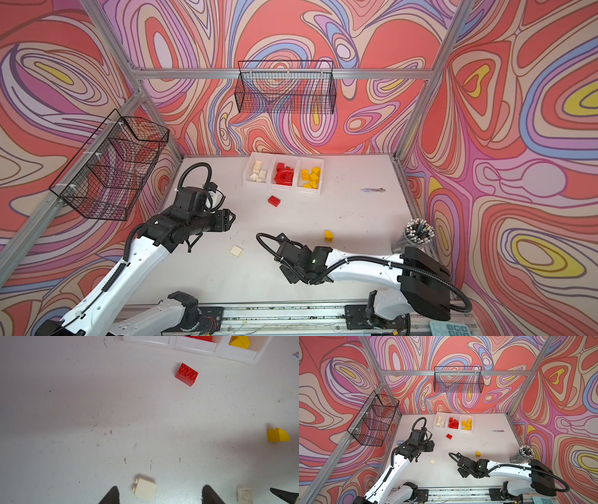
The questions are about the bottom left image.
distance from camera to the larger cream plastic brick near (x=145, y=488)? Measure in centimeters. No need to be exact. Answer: 26 cm.
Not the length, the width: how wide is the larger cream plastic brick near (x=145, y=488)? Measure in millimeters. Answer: 45 mm.
